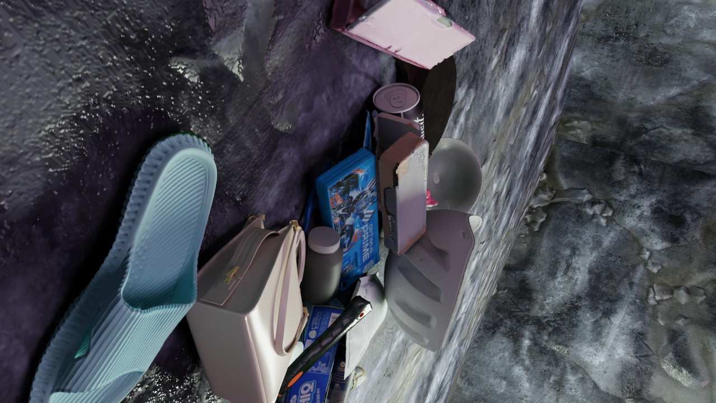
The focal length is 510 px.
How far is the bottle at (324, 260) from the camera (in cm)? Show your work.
Edge pixels: (327, 226), (316, 304)
Physical size ≈ 11.1 cm
Apparent size = √((327 − 316)² + (304 − 226)²) = 79 px
Distance = focal length × physical size ÷ apparent size = 510 × 11.1 ÷ 79 = 71.7 cm
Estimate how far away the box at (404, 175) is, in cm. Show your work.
Edge pixels: (394, 115), (401, 255)
Physical size ≈ 21.1 cm
Apparent size = √((401 − 394)² + (255 − 115)²) = 140 px
Distance = focal length × physical size ÷ apparent size = 510 × 21.1 ÷ 140 = 76.9 cm
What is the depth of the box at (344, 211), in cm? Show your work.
Edge pixels: (367, 112), (377, 261)
Physical size ≈ 22.9 cm
Apparent size = √((377 − 367)² + (261 − 112)²) = 149 px
Distance = focal length × physical size ÷ apparent size = 510 × 22.9 ÷ 149 = 78.4 cm
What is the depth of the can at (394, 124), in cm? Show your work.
Edge pixels: (378, 88), (378, 160)
Physical size ≈ 11.4 cm
Apparent size = 160 − 88 = 72 px
Distance = focal length × physical size ÷ apparent size = 510 × 11.4 ÷ 72 = 80.8 cm
